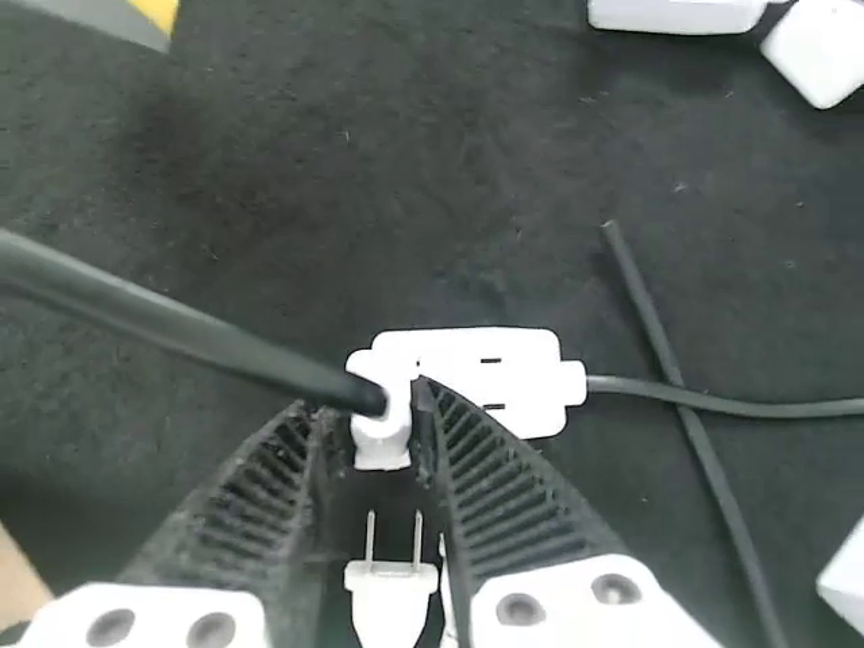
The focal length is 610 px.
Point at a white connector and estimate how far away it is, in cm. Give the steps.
Position in the image: (392, 593)
Endpoints: (344, 579), (438, 579)
Apparent size = 438 - 344 = 94 px
Physical size ≈ 2.4 cm
Depth = focal length × physical size / apparent size = 610 × 2.4 / 94 = 15.6 cm
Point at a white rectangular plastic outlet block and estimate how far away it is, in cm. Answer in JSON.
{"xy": [841, 579], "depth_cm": 15.5}
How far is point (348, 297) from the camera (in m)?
0.180
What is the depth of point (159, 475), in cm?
17.1
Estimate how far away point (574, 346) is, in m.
0.178
